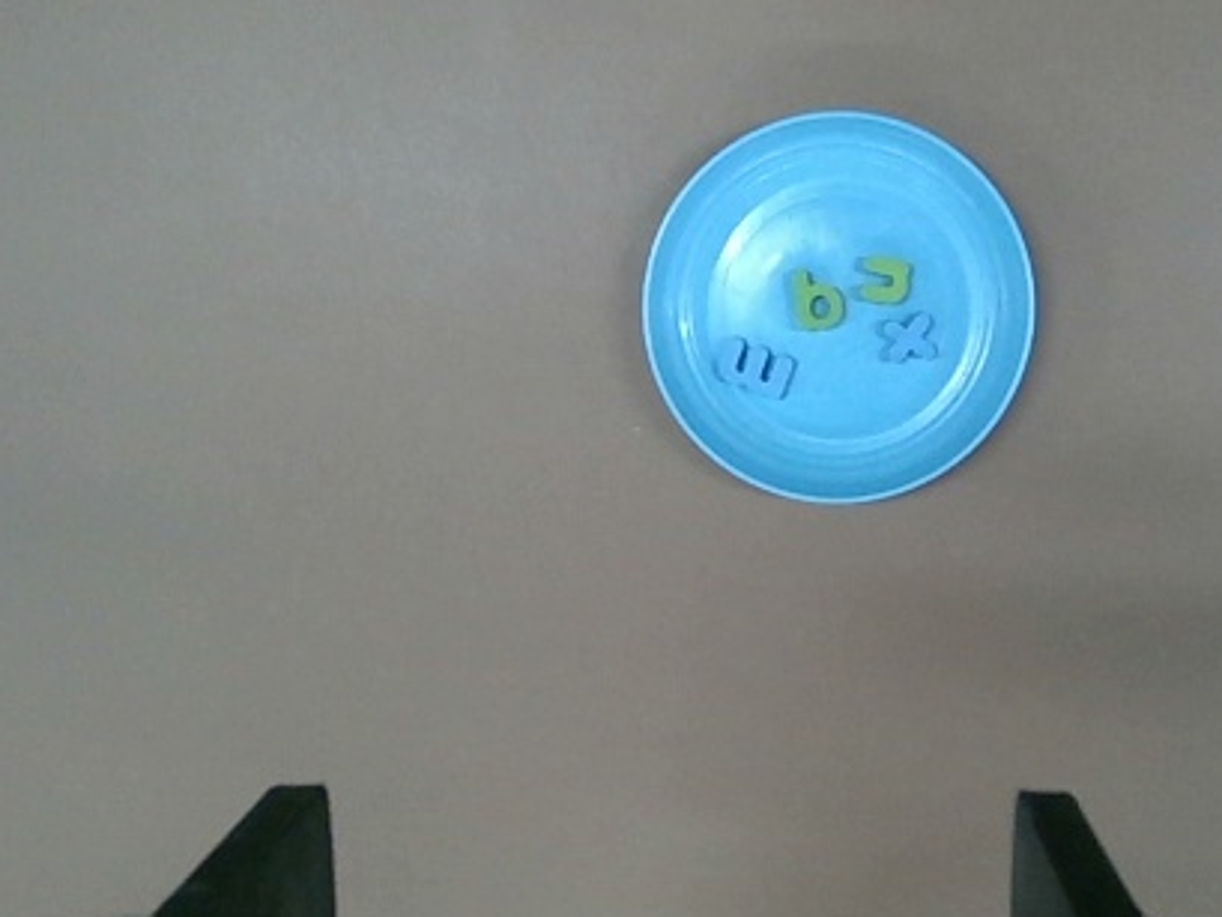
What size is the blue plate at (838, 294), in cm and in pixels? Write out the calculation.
Real span ≈ 20.0 cm
Opposite edges: (838, 112), (838, 503)
Span in the image = 503 − 112 = 391 px
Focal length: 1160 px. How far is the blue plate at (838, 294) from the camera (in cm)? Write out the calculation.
Depth = focal length × real span ÷ span in the image = 1160 × 20.0 ÷ 391 = 59.3 cm
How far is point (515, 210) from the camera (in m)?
0.62
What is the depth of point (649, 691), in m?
0.64
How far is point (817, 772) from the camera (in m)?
0.64
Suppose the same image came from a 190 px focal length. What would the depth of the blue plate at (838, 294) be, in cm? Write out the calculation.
Depth = focal length × real span ÷ span in the image = 190 × 20.0 ÷ 391 = 9.7 cm
